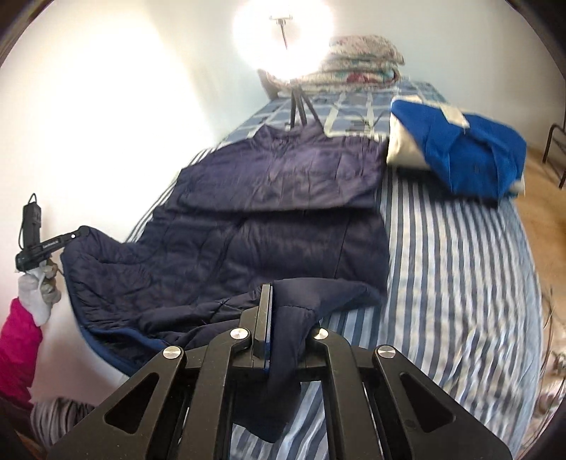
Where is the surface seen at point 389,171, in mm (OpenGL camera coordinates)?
(222, 127, -382)

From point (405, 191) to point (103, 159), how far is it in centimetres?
69.9

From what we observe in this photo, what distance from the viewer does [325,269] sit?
27.3 centimetres

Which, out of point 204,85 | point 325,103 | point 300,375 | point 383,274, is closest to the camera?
point 300,375

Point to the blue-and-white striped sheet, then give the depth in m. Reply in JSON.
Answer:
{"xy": [453, 265], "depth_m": 0.222}

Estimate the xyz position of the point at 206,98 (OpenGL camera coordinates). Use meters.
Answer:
(-0.272, 0.517, -0.683)

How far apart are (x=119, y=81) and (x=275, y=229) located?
61.0 cm

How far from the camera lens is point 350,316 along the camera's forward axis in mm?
231

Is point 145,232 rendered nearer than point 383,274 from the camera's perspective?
No

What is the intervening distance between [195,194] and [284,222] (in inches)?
10.25

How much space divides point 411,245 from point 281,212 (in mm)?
213

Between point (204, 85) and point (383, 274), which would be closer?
point (383, 274)

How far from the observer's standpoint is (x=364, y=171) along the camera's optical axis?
37.9 cm

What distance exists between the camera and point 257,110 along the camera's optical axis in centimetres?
97.9

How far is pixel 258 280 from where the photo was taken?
0.975 feet

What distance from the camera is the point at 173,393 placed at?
4.7 centimetres

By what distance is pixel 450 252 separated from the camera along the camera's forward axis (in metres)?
0.234

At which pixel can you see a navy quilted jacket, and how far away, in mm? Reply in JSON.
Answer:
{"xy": [276, 198], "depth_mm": 388}

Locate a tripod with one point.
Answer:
[283, 42]

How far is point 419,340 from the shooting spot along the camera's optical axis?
0.605ft
